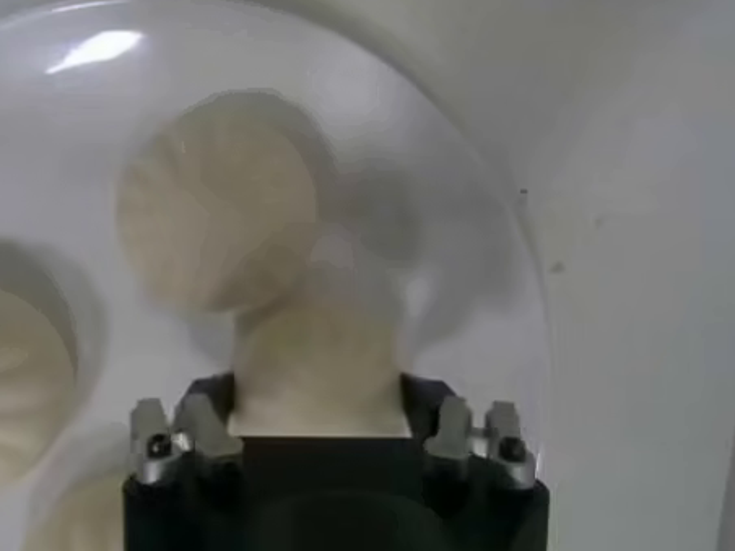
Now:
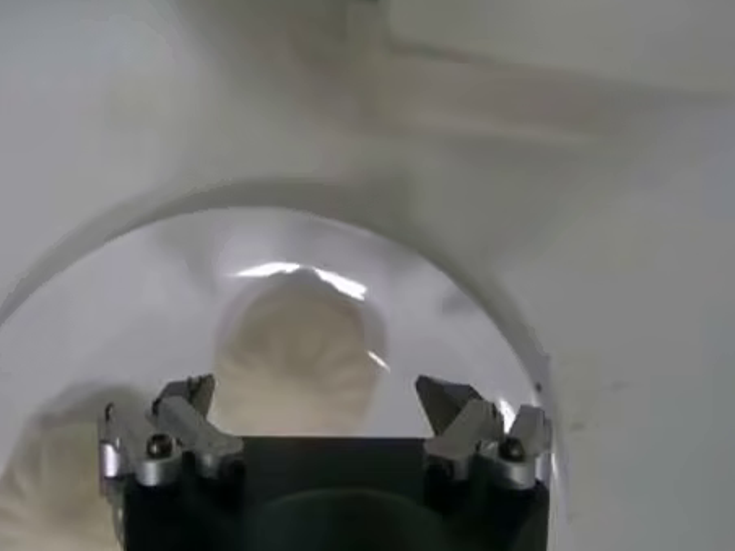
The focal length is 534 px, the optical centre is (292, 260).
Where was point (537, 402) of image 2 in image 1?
[517, 240]
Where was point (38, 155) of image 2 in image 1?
out of view
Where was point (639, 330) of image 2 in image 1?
[631, 159]
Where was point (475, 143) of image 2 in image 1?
out of view
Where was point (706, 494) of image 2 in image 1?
[696, 340]
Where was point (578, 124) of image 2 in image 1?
out of view
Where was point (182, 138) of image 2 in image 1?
out of view
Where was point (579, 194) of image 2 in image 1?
out of view
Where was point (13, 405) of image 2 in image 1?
out of view
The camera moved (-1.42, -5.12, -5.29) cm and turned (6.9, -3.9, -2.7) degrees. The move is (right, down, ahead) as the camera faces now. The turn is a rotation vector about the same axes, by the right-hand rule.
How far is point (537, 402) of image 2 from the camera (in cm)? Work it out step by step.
Same point in image 1: (517, 240)
Lens distortion: small
Without the rotation = (517, 240) rotated by (-6.9, 3.9, 2.7) degrees = (561, 317)
Parallax in y = 317 − 402 = -85 px
Pixels from centre = 317 − 260 = 57 px
Depth = (focal length × move down − pixels from centre × move ahead) / parallax = (534 × (-5.12) − 57 × (-5.29)) / (-85) = (-2734.08 − (-301.53)) / (-85) = -2432.55 / (-85) = 28.6 cm
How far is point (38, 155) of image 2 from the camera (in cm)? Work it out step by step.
Same point in image 1: out of view, so can't triangulate
Depth ≈ 28.5 cm
